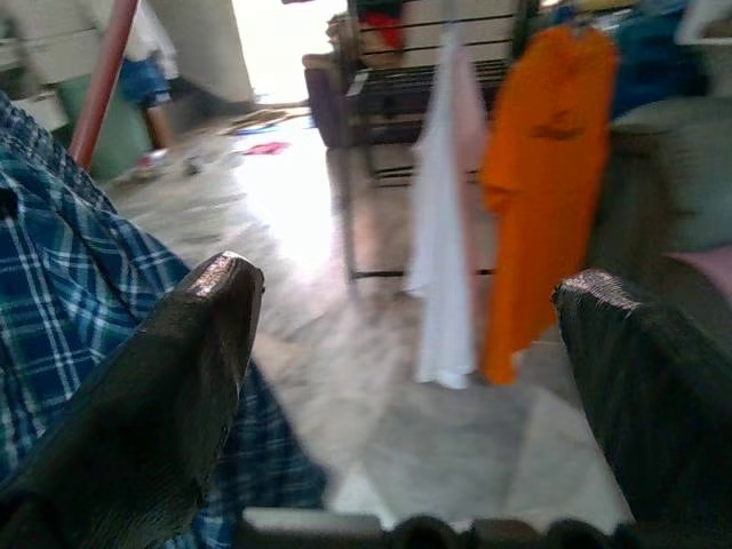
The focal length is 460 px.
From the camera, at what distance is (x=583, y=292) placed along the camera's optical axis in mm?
90

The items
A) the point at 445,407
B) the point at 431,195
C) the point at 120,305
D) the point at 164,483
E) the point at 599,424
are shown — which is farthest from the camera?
the point at 445,407

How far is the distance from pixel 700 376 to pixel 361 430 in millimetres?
1017

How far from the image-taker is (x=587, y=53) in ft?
2.523

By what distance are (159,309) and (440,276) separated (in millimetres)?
779

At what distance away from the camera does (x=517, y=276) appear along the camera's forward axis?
2.691ft

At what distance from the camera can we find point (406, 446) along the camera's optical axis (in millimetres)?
972

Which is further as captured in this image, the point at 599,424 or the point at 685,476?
the point at 599,424

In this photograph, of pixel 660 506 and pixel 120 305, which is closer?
pixel 660 506

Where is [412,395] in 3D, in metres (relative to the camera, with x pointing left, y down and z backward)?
(-0.109, 0.297, -1.093)

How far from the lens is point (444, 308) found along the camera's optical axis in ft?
2.775

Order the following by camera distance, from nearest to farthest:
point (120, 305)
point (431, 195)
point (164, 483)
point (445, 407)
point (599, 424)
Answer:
point (164, 483) → point (599, 424) → point (120, 305) → point (431, 195) → point (445, 407)

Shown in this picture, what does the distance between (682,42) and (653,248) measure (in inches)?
18.04

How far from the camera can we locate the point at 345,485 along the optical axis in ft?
2.994

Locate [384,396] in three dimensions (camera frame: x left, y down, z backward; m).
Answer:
(-0.045, 0.301, -1.098)

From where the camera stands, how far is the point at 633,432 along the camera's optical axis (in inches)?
2.98

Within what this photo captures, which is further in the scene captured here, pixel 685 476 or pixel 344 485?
pixel 344 485

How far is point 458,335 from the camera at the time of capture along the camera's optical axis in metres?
0.847

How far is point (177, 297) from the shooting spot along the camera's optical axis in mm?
76

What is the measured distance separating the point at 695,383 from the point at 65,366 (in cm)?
18.6

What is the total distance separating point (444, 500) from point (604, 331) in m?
0.896

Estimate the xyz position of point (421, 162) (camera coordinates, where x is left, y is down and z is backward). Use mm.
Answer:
(-105, -197, -881)

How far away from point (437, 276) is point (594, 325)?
75.5 centimetres
